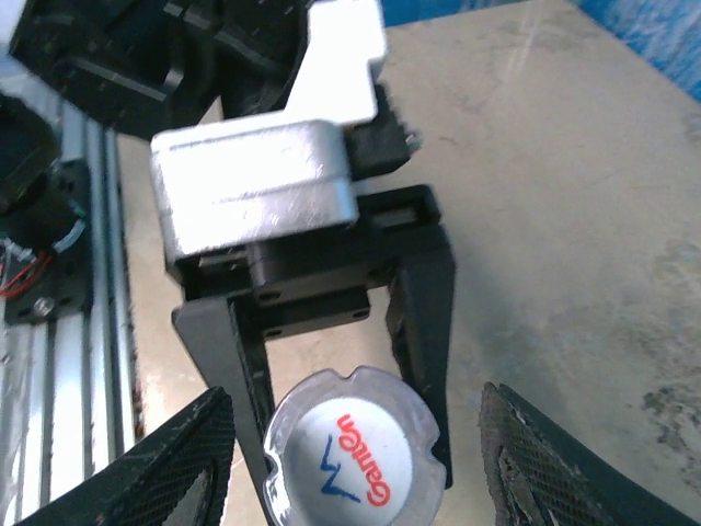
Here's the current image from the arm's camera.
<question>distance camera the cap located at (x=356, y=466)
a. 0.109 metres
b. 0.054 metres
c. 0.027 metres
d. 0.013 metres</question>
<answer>a. 0.109 metres</answer>
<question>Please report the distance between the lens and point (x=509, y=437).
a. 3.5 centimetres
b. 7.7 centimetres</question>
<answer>b. 7.7 centimetres</answer>
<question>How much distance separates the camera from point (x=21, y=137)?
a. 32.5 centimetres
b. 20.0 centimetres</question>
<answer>a. 32.5 centimetres</answer>
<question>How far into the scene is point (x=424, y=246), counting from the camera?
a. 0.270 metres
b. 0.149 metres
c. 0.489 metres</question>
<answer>b. 0.149 metres</answer>
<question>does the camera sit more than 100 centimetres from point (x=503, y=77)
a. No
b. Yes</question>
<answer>a. No</answer>
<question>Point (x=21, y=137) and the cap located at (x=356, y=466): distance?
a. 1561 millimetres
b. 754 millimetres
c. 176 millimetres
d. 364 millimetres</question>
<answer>d. 364 millimetres</answer>
